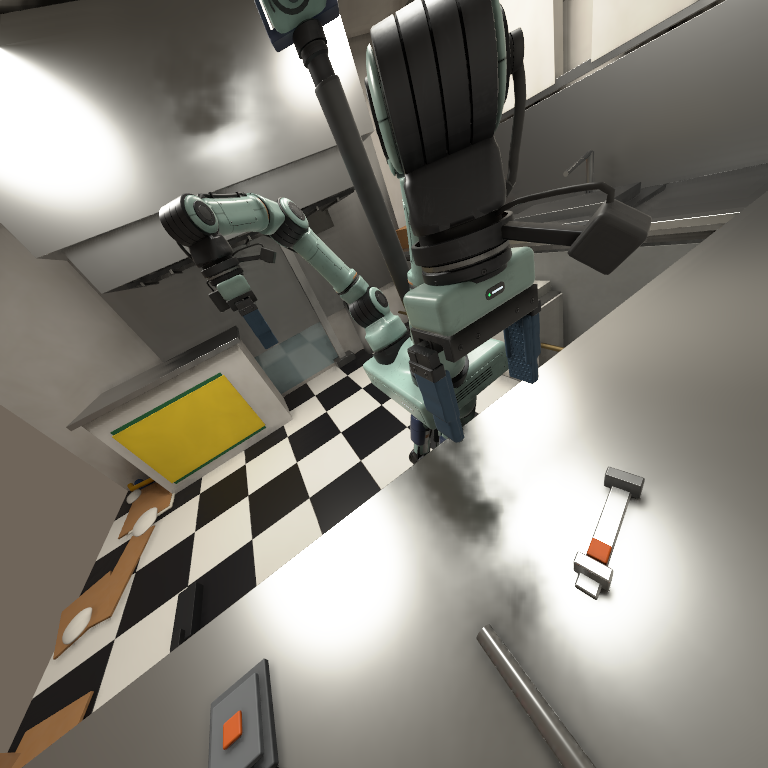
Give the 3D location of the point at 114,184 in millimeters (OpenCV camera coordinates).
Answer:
(-1406, -1041, 1421)

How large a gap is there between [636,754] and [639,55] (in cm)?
235.4

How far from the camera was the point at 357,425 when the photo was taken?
2.181 m

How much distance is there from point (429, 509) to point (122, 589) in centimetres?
238.7

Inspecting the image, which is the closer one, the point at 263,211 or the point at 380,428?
the point at 263,211

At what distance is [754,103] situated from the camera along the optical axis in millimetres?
1117

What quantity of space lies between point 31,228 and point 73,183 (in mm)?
301

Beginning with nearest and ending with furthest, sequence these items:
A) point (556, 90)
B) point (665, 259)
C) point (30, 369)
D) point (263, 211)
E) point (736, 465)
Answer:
point (736, 465)
point (263, 211)
point (665, 259)
point (556, 90)
point (30, 369)

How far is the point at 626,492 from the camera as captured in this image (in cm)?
34.0

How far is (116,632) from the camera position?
1499 millimetres

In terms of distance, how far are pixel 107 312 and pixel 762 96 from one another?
3941 millimetres

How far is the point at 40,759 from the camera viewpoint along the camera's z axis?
0.348 meters

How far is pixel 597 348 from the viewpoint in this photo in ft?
1.867

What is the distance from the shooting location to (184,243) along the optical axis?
466mm

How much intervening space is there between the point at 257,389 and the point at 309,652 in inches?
90.16

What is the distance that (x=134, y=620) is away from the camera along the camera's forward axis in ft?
4.978

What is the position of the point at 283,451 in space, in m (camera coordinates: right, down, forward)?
(-0.836, 0.561, 2.265)

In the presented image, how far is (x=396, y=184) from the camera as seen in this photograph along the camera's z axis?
2.894 metres

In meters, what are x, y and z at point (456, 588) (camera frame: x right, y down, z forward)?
(0.088, 0.249, 0.332)

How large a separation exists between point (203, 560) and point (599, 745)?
82.50 inches

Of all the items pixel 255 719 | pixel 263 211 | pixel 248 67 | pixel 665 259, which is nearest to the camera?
pixel 255 719

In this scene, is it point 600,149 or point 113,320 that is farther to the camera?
point 113,320
